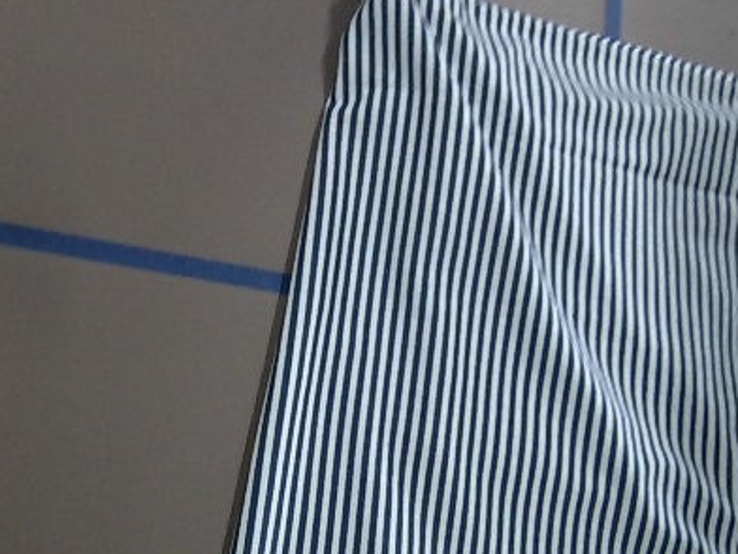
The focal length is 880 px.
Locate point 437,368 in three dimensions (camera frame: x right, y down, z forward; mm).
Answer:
(28, 37, 357)

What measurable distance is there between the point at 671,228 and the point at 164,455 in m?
0.241

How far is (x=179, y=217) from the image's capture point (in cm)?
34.1

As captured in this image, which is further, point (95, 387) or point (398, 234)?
point (398, 234)

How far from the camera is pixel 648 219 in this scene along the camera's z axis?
1.299 ft

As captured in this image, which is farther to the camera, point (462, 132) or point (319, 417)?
point (462, 132)

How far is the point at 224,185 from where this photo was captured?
1.140 ft

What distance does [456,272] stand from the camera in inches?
14.43

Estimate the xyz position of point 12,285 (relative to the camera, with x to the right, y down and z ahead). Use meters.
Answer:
(-0.132, 0.003, 0.322)

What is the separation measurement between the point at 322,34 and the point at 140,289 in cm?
12.9

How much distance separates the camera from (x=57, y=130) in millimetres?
336

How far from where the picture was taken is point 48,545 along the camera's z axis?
0.310 m

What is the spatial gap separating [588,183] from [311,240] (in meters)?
0.128

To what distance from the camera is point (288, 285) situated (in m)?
0.347

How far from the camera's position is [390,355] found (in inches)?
13.86

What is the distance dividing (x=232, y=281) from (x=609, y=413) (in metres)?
0.169

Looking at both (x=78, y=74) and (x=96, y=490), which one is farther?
(x=78, y=74)

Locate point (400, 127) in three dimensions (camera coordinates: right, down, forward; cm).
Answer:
(1.3, -6.2, 36.8)

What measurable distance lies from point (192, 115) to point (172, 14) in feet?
0.137

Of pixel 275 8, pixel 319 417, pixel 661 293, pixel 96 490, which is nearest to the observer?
pixel 96 490

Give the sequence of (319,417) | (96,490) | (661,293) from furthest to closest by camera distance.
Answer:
(661,293) > (319,417) > (96,490)

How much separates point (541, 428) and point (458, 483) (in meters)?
0.043

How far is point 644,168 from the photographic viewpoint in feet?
1.309
